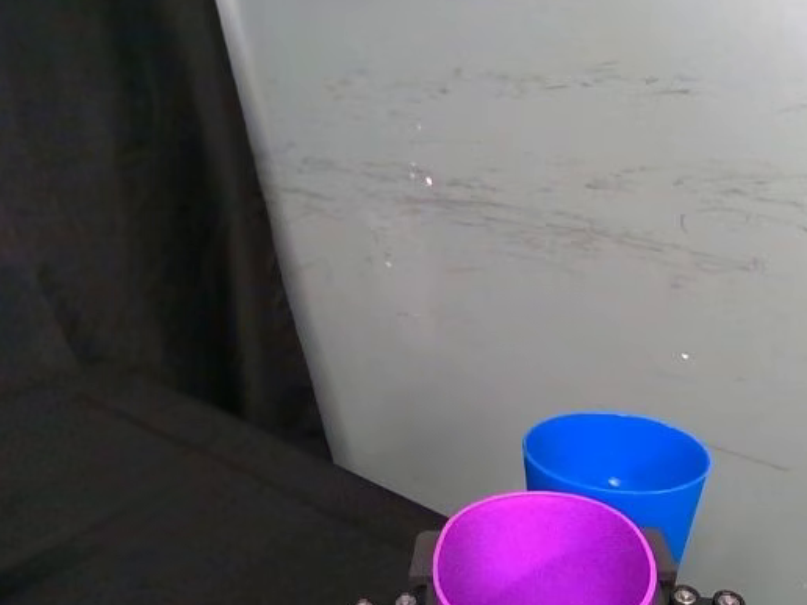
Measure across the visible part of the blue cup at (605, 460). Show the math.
True span ~ 6.6 cm
Edges: (535, 426), (696, 504)
Span in pixels = sqrt((696 - 535)**2 + (504 - 426)**2) = 179 px
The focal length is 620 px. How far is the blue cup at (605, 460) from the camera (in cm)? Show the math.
Depth = focal length * true span / span in pixels = 620 * 6.6 / 179 = 22.9 cm
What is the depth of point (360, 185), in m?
0.789
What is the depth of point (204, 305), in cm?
81.7
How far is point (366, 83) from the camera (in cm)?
71.6
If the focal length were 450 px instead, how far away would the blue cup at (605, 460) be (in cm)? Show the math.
Depth = focal length * true span / span in pixels = 450 * 6.6 / 179 = 16.6 cm
